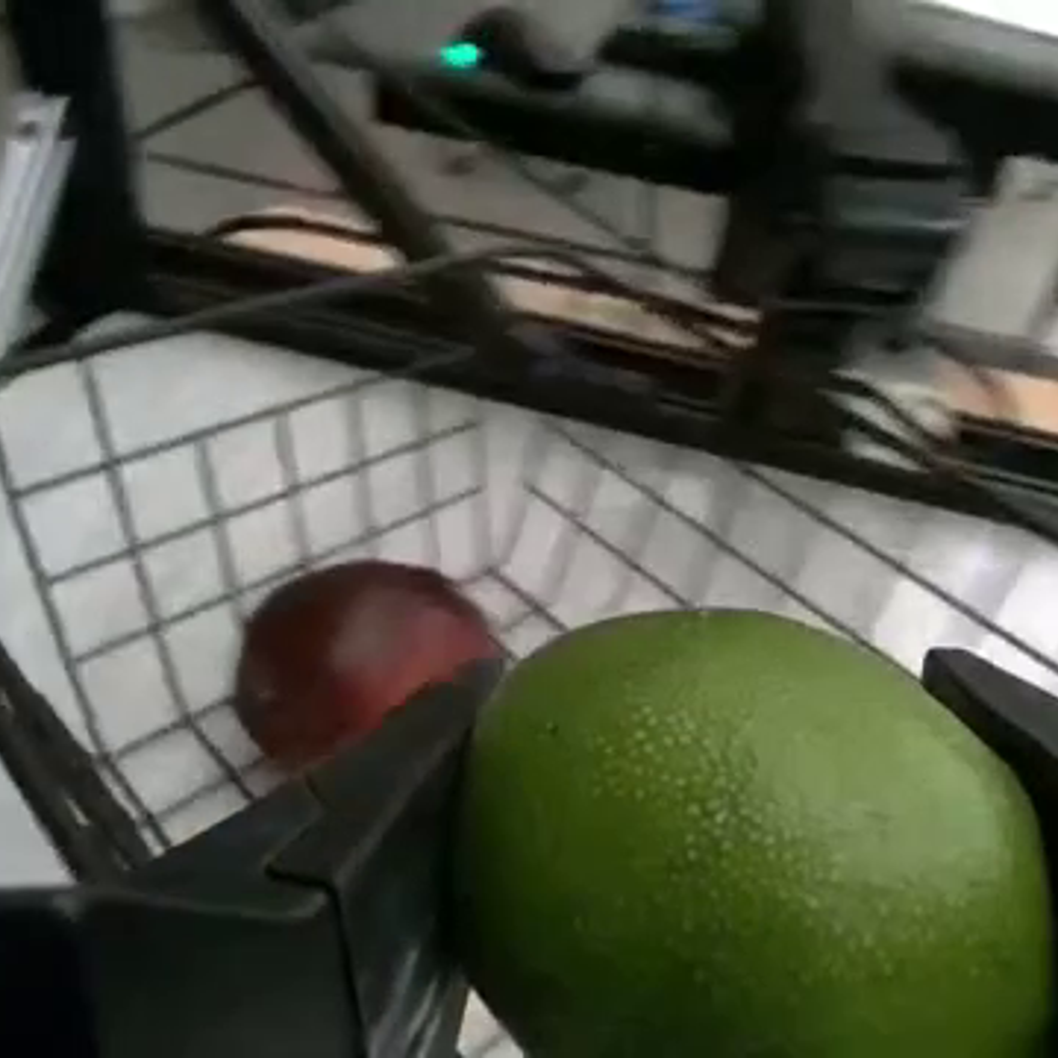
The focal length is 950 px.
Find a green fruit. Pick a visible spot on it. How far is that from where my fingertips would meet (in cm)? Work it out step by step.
Where the fingertips would meet: pixel (719, 698), depth ~ 10.9 cm
Green fruit: pixel (750, 886), depth ~ 6.7 cm
Forward = object depth - fingertip depth = 6.7 - 10.9 = -4.2 cm
Right of the fingertips ~ -0.2 cm
Down from the fingertips ~ 0.6 cm
Straight-line distance = sqrt(forward**2 + right**2 + down**2) = sqrt((-4.2)**2 + (-0.2)**2 + 0.6**2) = 4.2 cm
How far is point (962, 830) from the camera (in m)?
0.070
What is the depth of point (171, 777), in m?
0.288
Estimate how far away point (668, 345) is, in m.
0.472
